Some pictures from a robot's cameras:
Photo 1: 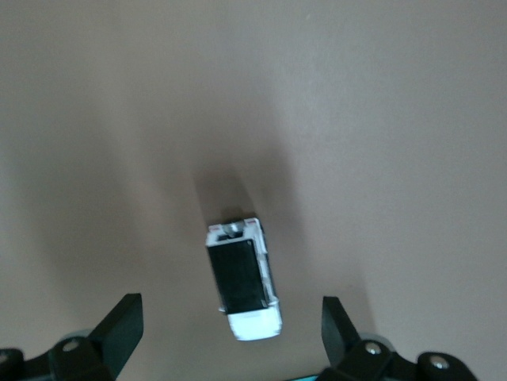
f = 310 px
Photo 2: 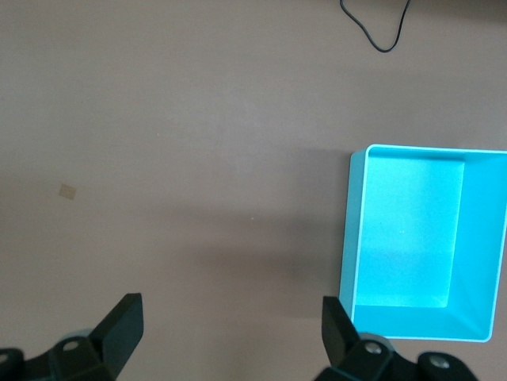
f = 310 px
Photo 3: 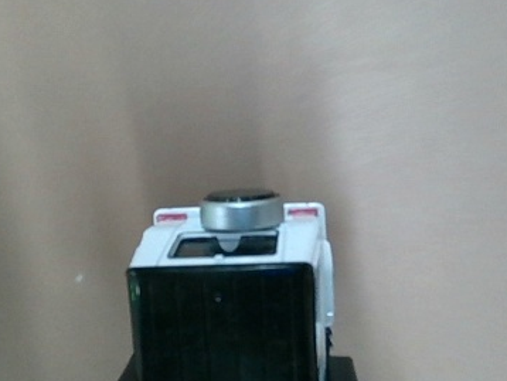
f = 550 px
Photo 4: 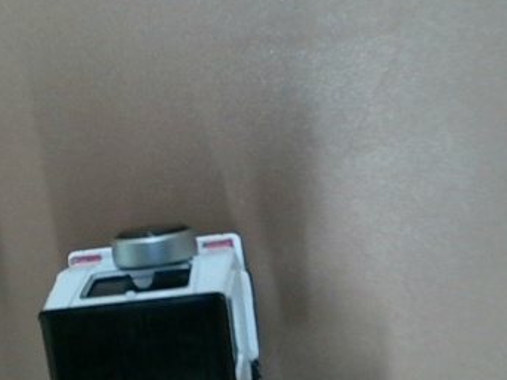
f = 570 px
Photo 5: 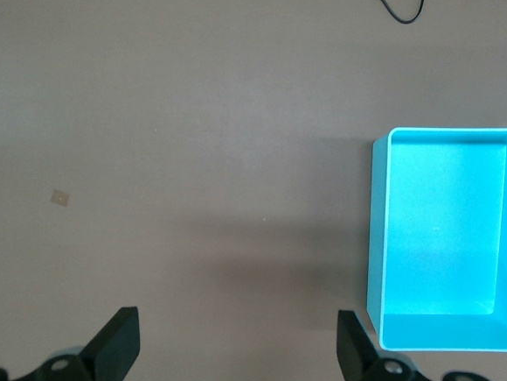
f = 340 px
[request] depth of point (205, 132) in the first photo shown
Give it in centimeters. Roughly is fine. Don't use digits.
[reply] Thirty centimetres.
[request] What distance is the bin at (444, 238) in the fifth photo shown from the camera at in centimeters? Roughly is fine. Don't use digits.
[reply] Fifty-six centimetres.
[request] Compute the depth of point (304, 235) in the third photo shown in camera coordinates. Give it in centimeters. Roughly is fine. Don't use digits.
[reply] Fourteen centimetres.
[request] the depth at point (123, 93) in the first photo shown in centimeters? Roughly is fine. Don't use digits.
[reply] Twenty-nine centimetres.
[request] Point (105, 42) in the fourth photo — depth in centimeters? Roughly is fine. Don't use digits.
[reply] Seventeen centimetres.
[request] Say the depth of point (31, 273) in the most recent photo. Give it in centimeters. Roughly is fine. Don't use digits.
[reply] Sixty centimetres.
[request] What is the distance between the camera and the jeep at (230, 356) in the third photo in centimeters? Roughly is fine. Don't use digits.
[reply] Thirteen centimetres.
